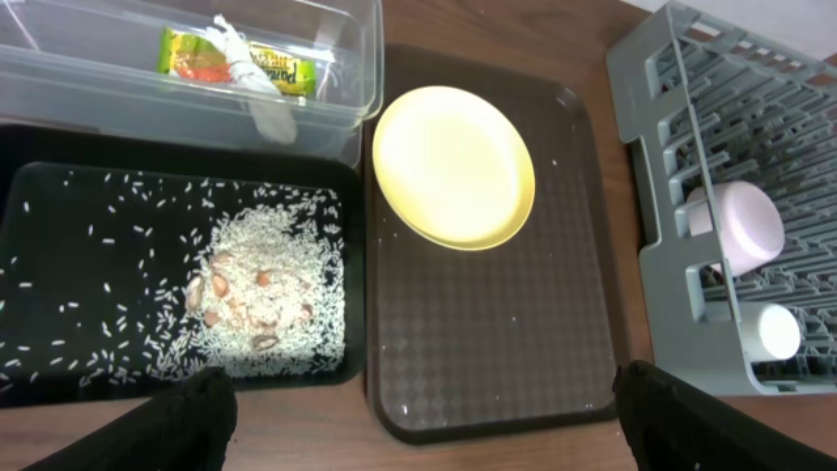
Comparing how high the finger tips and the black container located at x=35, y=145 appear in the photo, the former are lower.
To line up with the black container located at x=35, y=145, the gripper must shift left.
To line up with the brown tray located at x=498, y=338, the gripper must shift right.
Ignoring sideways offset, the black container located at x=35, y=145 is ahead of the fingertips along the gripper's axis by 0.233 m.
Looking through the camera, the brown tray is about 0.423 m away.
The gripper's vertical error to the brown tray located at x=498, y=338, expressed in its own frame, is 0.206 m down.
